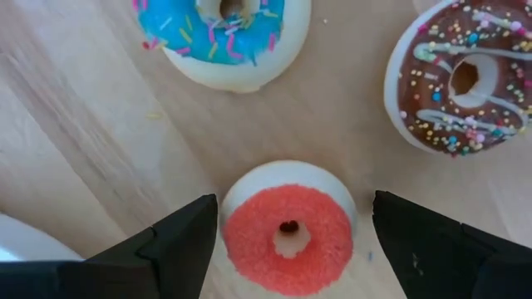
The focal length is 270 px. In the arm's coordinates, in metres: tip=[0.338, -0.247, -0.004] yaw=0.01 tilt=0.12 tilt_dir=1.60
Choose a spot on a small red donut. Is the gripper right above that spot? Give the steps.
Small red donut: at (289, 241)
Where the gripper would land: (292, 199)
Error right in the image ≈ -0.003 m
Error up in the image ≈ -0.008 m
Image right, in the arm's axes = (cos(yaw), sin(yaw)) = (cos(0.01), sin(0.01)) = (1.000, 0.010)
Image up, in the arm's axes = (-sin(yaw), cos(yaw)) = (-0.010, 1.000)
Move = error right · image right + error up · image up = -0.003 · (1.000, 0.010) + (-0.008) · (-0.010, 1.000) = (-0.003, -0.008) m
Target = tip + move = (0.338, -0.247) + (-0.003, -0.008) = (0.335, -0.255) m
Length of the move = √((-0.003)² + (-0.008)²) = 0.009 m
Lined up (within 0.02 m)? 0.009 < 0.02, so yes
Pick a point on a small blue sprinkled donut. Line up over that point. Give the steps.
Small blue sprinkled donut: at (224, 33)
Where the gripper would land: (292, 199)
Error right in the image ≈ -0.022 m
Error up in the image ≈ 0.059 m
Image right, in the arm's axes = (cos(yaw), sin(yaw)) = (cos(0.01), sin(0.01)) = (1.000, 0.010)
Image up, in the arm's axes = (-sin(yaw), cos(yaw)) = (-0.010, 1.000)
Move = error right · image right + error up · image up = -0.022 · (1.000, 0.010) + 0.059 · (-0.010, 1.000) = (-0.023, 0.059) m
Target = tip + move = (0.338, -0.247) + (-0.023, 0.059) = (0.315, -0.188) m
Length of the move = √((-0.023)² + 0.059²) = 0.063 m
Lined up before the move (within 0.02 m)? 0.063 ≥ 0.02, so no
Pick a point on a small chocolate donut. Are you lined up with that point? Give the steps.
Small chocolate donut: at (461, 75)
Where the gripper would land: (292, 199)
Error right in the image ≈ 0.052 m
Error up in the image ≈ 0.048 m
Image right, in the arm's axes = (cos(yaw), sin(yaw)) = (cos(0.01), sin(0.01)) = (1.000, 0.010)
Image up, in the arm's axes = (-sin(yaw), cos(yaw)) = (-0.010, 1.000)
Move = error right · image right + error up · image up = 0.052 · (1.000, 0.010) + 0.048 · (-0.010, 1.000) = (0.052, 0.049) m
Target = tip + move = (0.338, -0.247) + (0.052, 0.049) = (0.390, -0.198) m
Length of the move = √(0.052² + 0.049²) = 0.071 m
Lined up (within 0.02 m)? 0.071 ≥ 0.02, so no
